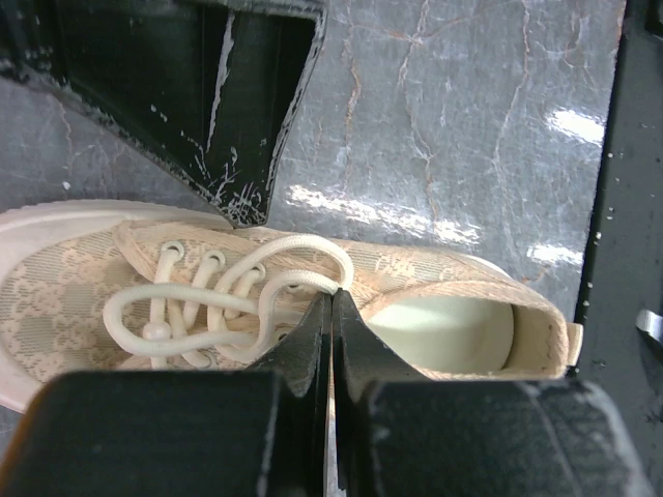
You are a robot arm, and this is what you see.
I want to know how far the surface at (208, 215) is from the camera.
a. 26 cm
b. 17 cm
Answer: b
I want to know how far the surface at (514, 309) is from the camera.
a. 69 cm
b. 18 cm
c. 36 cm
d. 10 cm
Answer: b
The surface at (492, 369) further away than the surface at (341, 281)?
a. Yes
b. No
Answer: a
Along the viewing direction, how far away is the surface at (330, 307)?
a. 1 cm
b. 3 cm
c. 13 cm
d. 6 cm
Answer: c
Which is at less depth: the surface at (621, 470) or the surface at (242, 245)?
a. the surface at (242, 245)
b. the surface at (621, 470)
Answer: b
